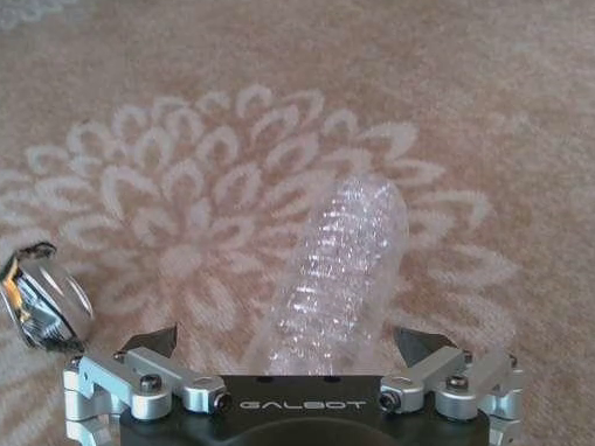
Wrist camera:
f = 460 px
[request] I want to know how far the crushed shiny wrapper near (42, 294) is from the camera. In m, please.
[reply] ~0.247m
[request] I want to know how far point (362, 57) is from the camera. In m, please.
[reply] ~0.493m
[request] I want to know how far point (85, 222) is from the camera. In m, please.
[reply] ~0.353m
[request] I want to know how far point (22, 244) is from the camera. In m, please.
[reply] ~0.343m
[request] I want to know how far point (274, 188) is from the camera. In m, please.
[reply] ~0.370m
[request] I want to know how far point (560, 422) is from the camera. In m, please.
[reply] ~0.248m
